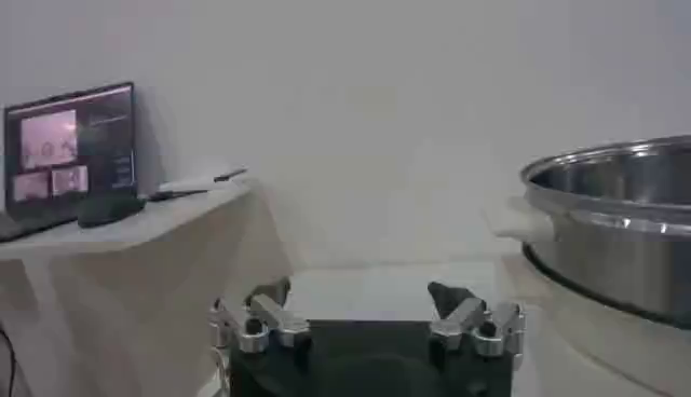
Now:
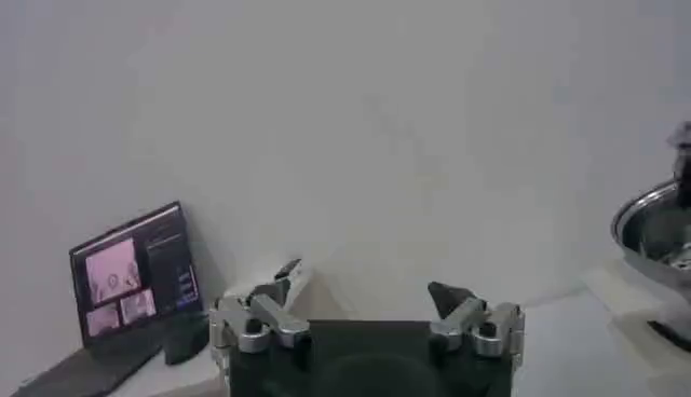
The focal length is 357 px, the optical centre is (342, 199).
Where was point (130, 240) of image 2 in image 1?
[73, 111]
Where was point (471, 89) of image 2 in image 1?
[449, 34]
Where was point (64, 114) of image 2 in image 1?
out of view
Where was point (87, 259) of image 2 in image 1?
[24, 121]
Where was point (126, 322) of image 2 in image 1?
[55, 193]
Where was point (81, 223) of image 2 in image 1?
[21, 82]
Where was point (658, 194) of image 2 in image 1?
[575, 158]
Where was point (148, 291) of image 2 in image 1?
[83, 168]
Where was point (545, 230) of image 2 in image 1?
[481, 192]
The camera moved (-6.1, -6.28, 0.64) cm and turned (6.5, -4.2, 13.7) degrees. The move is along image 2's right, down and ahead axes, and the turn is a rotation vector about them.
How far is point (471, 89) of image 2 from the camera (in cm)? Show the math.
In image 1: (449, 34)
Lens distortion: small
Corrected for the turn = (449, 34) rotated by (-6.5, 4.2, -13.7) degrees = (435, 55)
Shift in x = 435 − 471 = -36 px
Pixels from centre = 435 − 342 = 93 px
Depth = (focal length × move right − pixels from centre × move ahead) ÷ shift = (357 × (-6.1) − 93 × 0.64) ÷ (-36) = (-2177.7 − 59.52) ÷ (-36) = -2237.22 ÷ (-36) = 62.1 cm
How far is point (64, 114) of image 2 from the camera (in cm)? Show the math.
In image 1: out of view, so can't triangulate
Depth ≈ 89.1 cm
